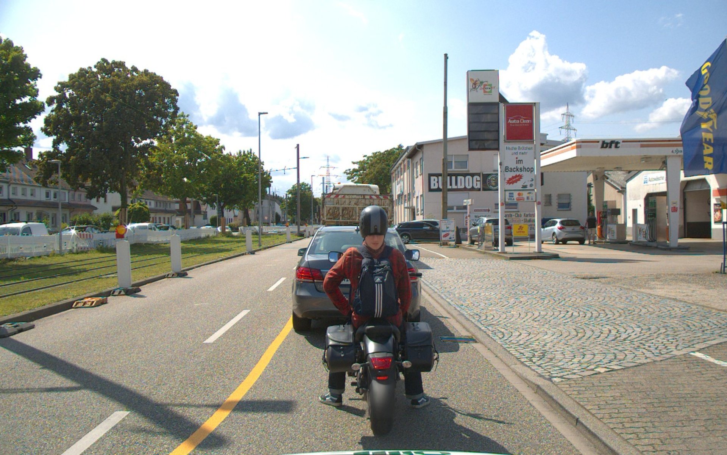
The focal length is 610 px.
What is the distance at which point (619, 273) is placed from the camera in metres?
16.3

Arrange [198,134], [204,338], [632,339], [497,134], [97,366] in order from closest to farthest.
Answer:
[97,366] → [632,339] → [204,338] → [497,134] → [198,134]

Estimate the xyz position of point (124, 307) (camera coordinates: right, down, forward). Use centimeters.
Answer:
(-478, 155, 1191)

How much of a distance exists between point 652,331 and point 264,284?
9517 mm

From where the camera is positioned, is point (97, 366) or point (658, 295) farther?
point (658, 295)

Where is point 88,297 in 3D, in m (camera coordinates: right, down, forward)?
(-5.88, 1.47, 12.80)

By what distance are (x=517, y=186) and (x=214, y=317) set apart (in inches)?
720

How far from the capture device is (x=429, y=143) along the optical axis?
49.7 metres

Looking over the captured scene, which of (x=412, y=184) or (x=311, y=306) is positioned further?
(x=412, y=184)

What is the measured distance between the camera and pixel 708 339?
7391 millimetres

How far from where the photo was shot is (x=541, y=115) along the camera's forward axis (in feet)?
84.2

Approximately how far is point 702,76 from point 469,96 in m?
9.93

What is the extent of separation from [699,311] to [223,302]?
27.4 ft

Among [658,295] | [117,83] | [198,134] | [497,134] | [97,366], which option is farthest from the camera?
[198,134]

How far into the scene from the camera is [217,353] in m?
7.30

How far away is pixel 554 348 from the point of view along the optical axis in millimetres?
7362

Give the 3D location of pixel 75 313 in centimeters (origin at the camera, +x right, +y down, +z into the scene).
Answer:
(-543, 158, 1131)

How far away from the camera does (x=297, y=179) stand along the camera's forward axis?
69857mm

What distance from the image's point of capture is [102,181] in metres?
44.2

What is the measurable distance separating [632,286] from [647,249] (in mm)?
17163

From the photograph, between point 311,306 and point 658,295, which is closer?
point 311,306

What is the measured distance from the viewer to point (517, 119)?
1009 inches

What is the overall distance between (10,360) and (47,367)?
0.91m
